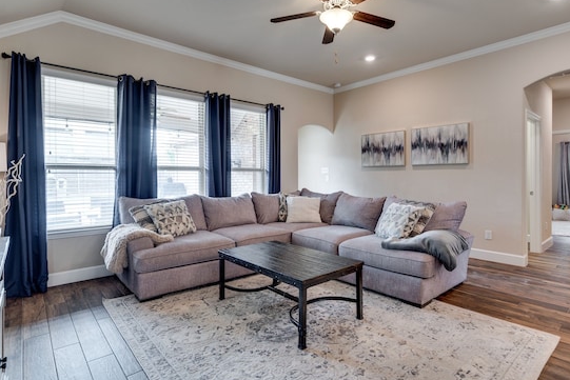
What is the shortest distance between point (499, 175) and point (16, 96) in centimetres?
560

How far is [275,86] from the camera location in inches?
217

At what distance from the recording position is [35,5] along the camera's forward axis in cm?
312

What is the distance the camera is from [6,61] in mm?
3290

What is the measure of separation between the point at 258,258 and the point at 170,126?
2.53 m

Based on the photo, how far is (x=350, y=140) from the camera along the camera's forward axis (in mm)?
6066

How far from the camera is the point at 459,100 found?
446 cm

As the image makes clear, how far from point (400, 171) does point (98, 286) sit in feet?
14.5

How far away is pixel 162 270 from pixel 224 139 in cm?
220

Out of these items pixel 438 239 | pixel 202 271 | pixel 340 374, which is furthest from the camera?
pixel 202 271

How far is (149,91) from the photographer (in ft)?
13.3

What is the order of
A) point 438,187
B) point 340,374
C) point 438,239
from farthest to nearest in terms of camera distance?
point 438,187
point 438,239
point 340,374

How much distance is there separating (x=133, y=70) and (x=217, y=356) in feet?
11.4

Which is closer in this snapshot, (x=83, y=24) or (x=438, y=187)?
(x=83, y=24)

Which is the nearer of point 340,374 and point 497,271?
point 340,374

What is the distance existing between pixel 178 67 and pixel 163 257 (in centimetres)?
263

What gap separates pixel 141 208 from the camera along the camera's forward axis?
3643mm

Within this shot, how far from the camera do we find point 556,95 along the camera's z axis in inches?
227

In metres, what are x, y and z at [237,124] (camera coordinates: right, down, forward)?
(-0.75, -1.05, 5.13)

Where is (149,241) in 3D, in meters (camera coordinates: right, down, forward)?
(-1.31, 0.49, 3.22)

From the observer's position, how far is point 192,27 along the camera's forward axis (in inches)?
148

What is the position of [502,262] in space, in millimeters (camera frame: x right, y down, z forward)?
(2892, 964, 4169)

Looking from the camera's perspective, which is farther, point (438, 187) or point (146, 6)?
point (438, 187)
